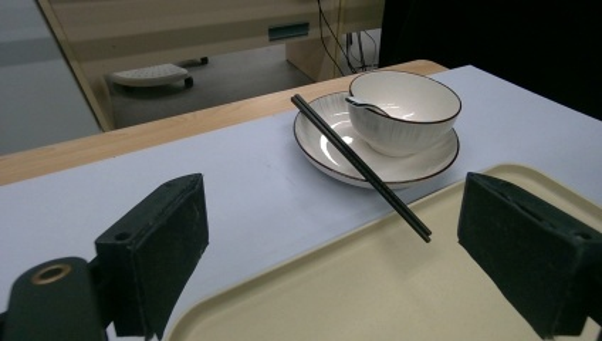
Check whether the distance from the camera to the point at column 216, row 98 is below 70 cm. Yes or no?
No
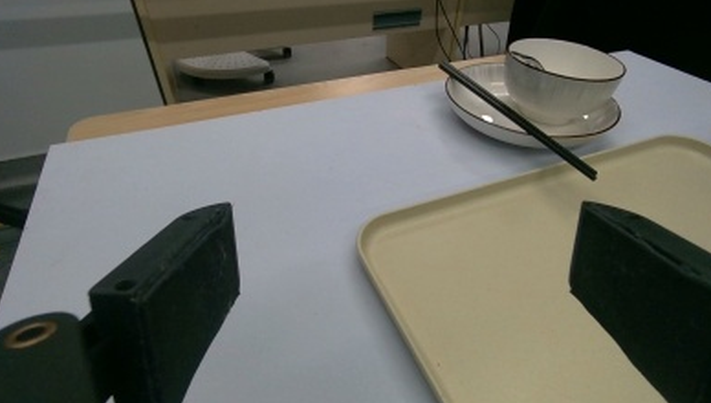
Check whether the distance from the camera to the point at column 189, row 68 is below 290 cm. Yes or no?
Yes
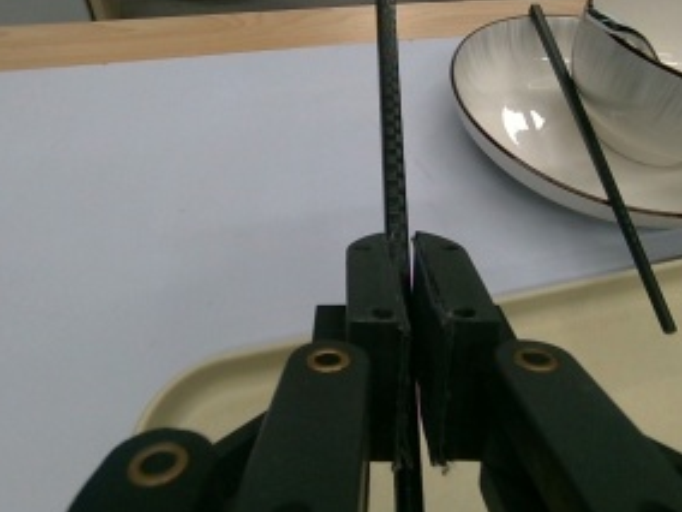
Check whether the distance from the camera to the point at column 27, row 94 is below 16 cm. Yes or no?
No
